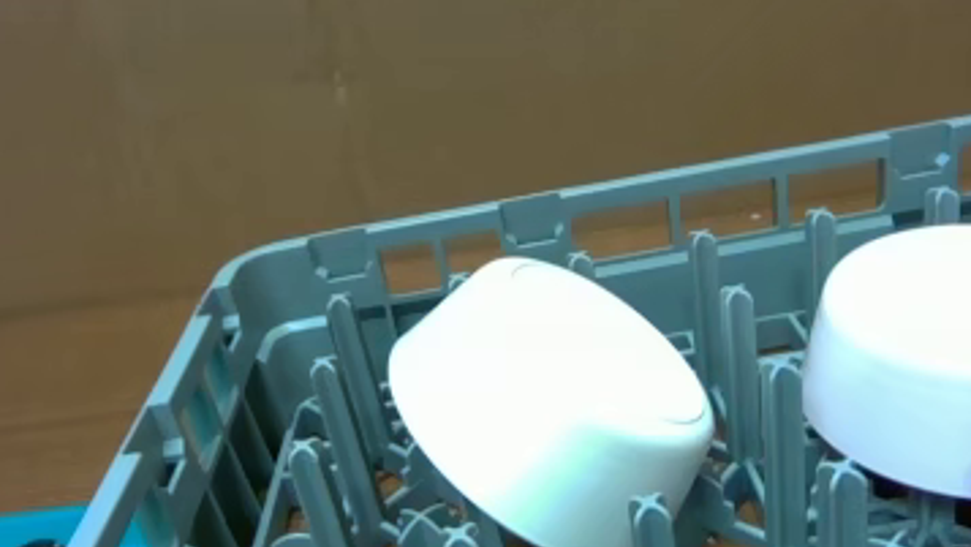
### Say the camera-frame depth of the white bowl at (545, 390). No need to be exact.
about 11 inches

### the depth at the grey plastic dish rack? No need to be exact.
about 17 inches

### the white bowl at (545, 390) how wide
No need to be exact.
about 4 inches

